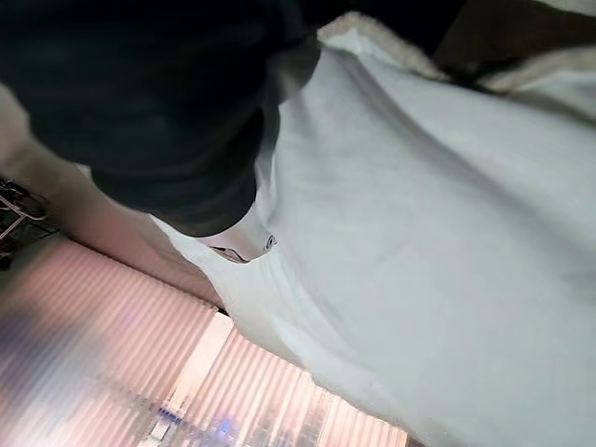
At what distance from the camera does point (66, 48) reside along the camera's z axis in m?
0.096

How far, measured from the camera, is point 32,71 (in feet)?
0.322

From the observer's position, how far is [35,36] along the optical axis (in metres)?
0.089

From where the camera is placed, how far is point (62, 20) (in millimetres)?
88

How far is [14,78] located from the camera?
105 mm
